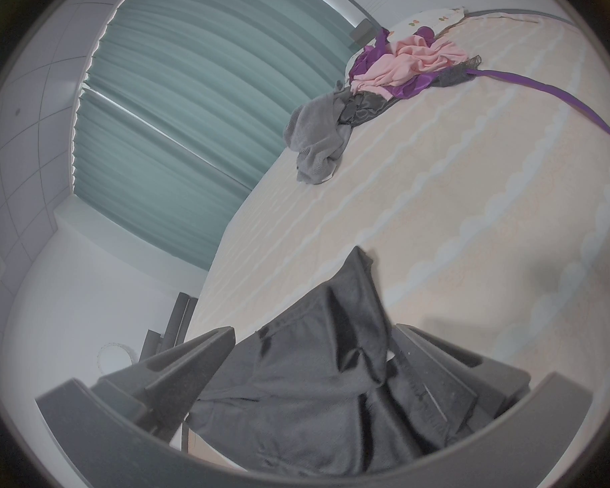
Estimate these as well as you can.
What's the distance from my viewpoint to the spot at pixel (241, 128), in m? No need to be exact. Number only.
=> 1.27
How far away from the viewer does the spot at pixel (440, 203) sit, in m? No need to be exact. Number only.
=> 0.13
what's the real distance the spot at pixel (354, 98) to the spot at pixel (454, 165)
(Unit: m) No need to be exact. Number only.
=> 0.34
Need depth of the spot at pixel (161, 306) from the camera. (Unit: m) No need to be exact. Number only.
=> 1.88
